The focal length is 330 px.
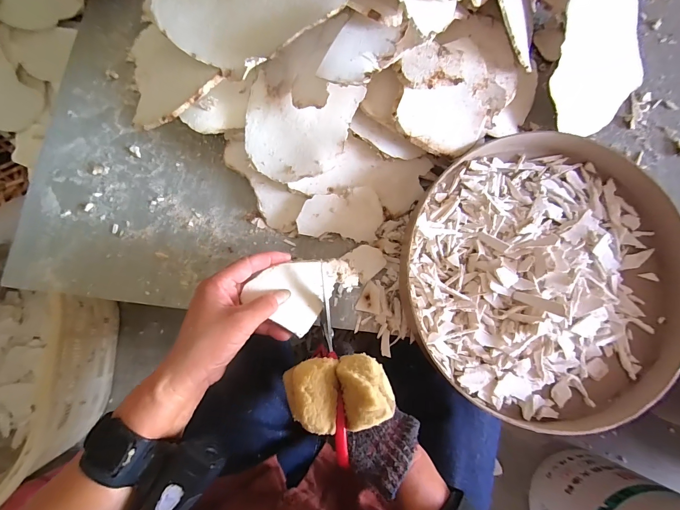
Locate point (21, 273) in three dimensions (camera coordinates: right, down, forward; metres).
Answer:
(-0.368, 0.021, 0.378)

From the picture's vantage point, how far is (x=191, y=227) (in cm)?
39.0

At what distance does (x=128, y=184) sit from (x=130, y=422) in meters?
0.283

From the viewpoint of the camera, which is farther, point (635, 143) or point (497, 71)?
point (635, 143)

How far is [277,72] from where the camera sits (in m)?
0.351

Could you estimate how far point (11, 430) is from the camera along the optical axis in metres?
0.872

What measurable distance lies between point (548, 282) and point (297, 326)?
269 mm

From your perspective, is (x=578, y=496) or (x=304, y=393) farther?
(x=578, y=496)

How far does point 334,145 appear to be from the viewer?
34.8 cm

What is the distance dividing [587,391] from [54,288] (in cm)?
60.2

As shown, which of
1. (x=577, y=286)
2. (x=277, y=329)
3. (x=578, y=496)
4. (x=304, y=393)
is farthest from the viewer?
(x=578, y=496)

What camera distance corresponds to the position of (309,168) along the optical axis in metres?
0.350

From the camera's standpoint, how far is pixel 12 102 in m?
0.680

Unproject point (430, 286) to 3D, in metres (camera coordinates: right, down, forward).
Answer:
(0.096, 0.033, 0.349)

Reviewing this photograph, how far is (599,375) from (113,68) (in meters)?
0.690

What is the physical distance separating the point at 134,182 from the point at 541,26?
1.841 ft

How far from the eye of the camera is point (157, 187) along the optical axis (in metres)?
0.400

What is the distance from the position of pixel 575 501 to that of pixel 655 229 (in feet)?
1.991

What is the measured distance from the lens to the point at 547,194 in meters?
0.381

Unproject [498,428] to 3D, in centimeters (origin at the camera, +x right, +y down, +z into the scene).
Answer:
(19.1, 21.0, 39.6)

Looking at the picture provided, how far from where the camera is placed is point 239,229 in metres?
0.389

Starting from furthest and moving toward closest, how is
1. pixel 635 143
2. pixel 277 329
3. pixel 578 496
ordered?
pixel 578 496, pixel 635 143, pixel 277 329

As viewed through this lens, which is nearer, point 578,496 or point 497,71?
point 497,71
